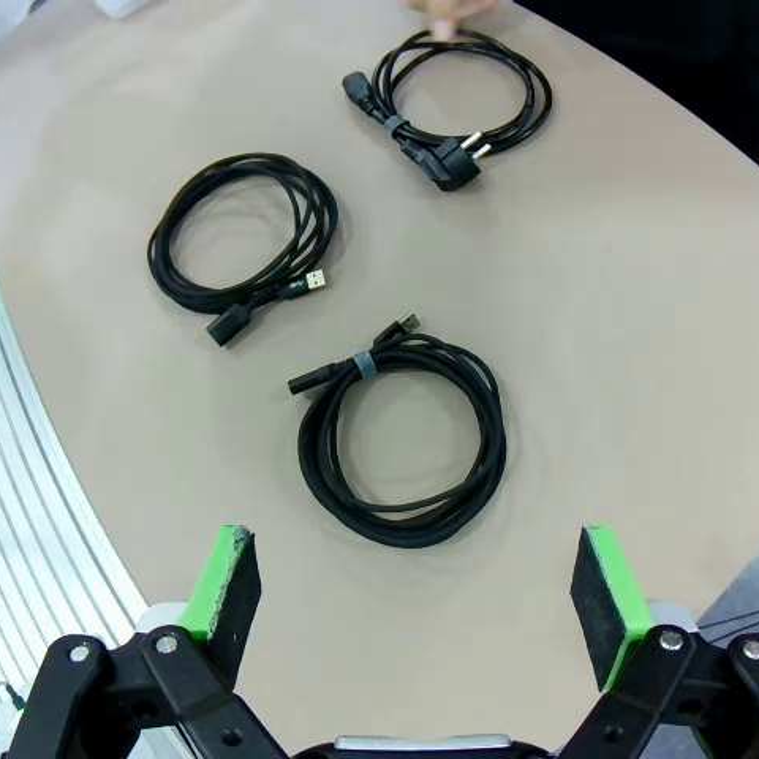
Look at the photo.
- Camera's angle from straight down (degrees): 21
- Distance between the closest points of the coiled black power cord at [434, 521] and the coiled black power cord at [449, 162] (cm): 10
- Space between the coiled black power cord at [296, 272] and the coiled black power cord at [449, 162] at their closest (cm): 7
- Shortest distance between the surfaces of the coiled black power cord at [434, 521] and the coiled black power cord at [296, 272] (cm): 6
